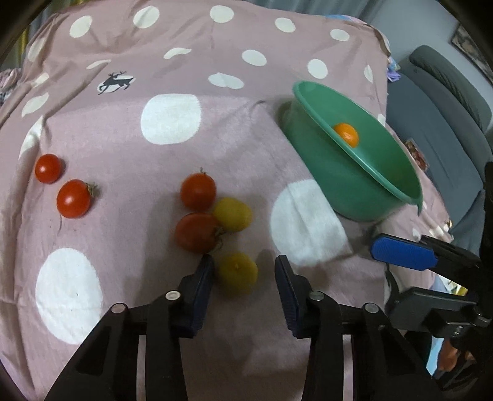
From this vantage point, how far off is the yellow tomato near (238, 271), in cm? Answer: about 10.6 cm
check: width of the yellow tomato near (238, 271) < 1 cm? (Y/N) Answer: N
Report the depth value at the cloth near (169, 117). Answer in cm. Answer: about 17.4 cm
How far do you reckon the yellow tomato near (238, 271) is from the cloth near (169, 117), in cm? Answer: about 17.0 cm
